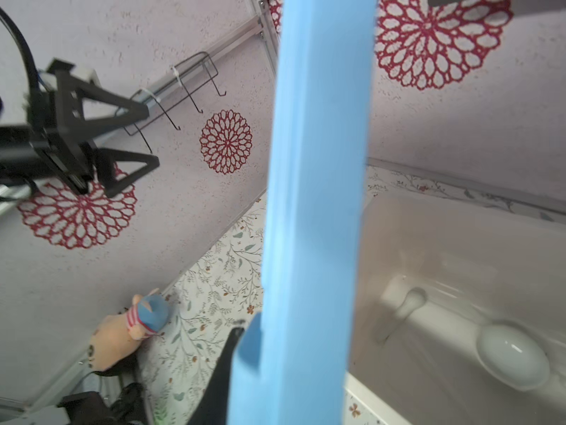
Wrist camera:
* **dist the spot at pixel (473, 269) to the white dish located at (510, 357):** 10.7 cm
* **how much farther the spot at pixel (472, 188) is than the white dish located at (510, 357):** 17.6 cm
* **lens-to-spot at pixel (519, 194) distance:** 47.4 cm
